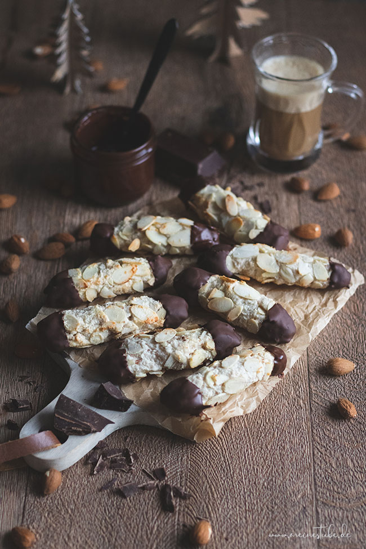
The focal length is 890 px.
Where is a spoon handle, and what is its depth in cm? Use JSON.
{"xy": [156, 61], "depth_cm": 65.5}
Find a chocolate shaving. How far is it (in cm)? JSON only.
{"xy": [77, 418], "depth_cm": 52.7}
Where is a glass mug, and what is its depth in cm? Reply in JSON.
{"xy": [293, 100], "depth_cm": 65.5}
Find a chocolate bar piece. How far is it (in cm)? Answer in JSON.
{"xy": [184, 157], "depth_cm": 68.2}
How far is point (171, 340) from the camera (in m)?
0.55
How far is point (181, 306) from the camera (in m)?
0.57
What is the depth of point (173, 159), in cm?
68.7
